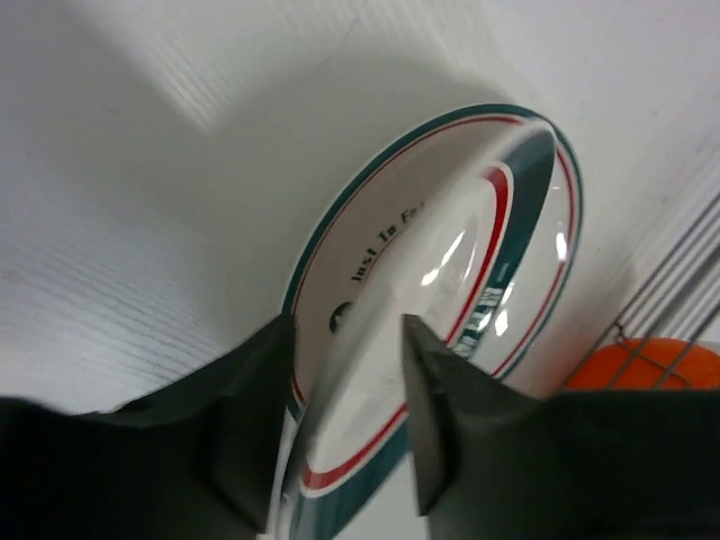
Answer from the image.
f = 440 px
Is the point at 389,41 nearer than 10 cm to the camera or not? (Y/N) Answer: N.
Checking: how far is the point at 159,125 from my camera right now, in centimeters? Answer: Roughly 14.1 cm.
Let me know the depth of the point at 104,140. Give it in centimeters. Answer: Roughly 13.4 cm.
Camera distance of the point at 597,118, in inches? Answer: Roughly 10.2 in.
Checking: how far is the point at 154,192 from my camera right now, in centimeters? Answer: Roughly 14.9 cm.
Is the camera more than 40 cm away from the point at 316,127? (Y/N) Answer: N.
